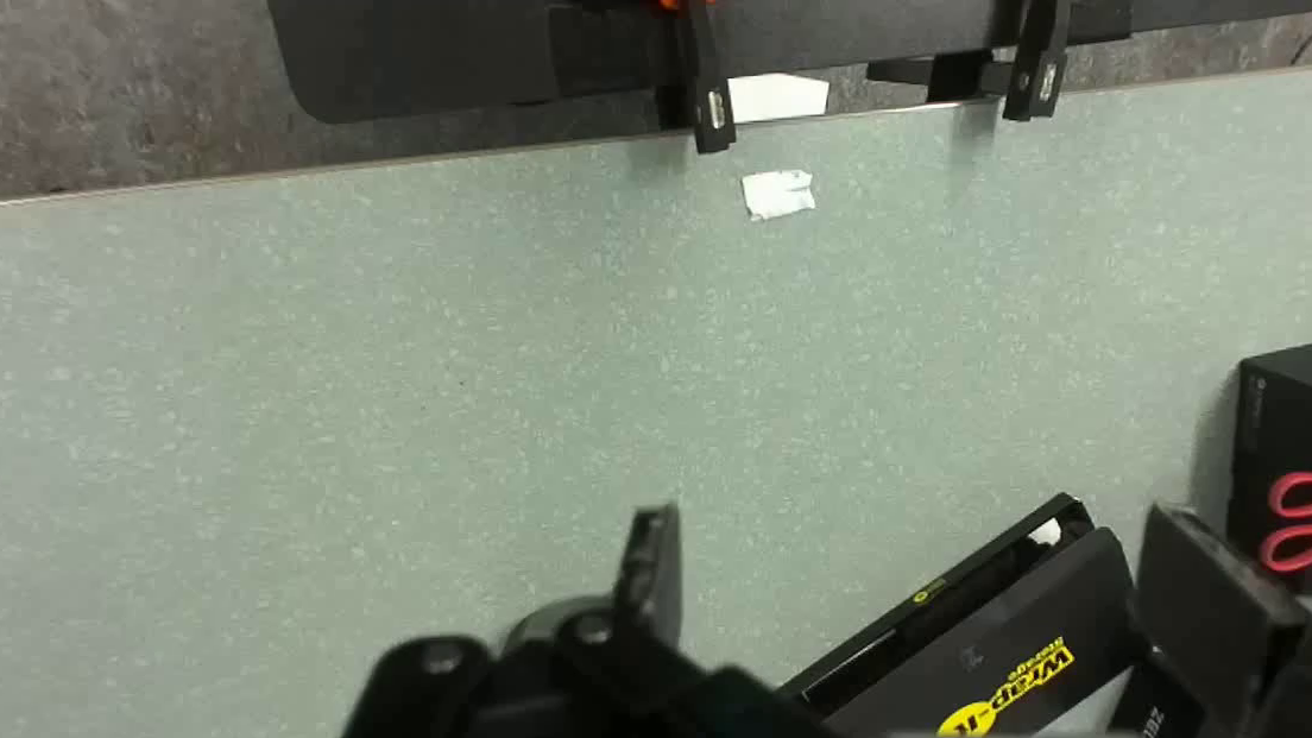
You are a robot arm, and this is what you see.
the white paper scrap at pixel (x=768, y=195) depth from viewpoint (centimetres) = 51.4
